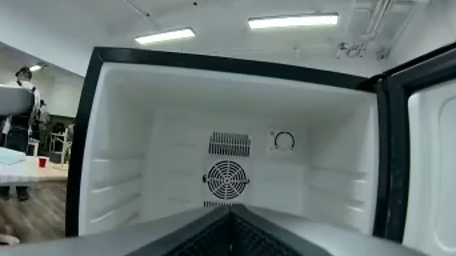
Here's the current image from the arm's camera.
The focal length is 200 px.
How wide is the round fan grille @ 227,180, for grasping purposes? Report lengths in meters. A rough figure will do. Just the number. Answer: 0.09
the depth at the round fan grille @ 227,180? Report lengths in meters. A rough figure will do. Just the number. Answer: 0.41
